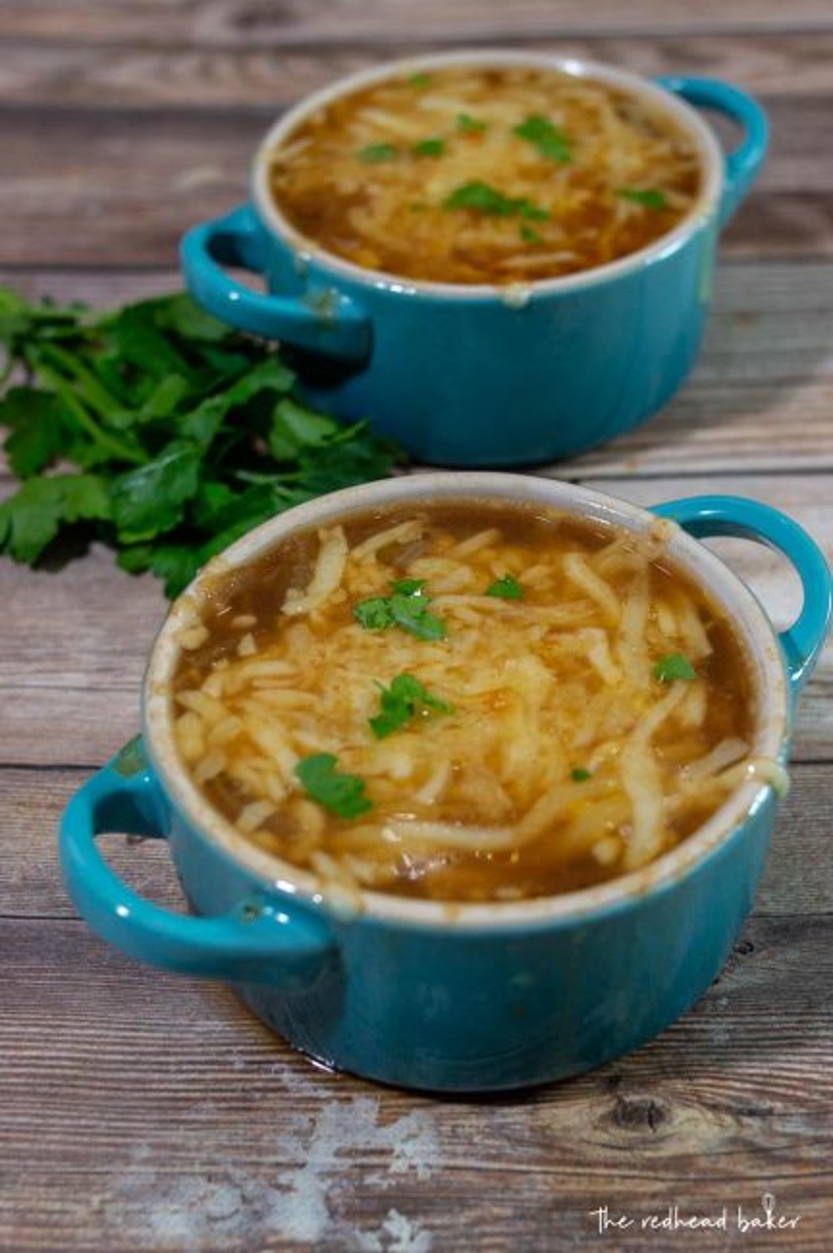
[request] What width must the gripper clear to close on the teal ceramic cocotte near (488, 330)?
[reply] 11.5cm
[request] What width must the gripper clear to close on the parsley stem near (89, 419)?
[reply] 0.3cm
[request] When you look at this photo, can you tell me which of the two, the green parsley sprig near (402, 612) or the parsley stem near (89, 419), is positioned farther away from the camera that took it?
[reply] the parsley stem
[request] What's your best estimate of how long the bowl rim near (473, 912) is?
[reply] 11.5cm
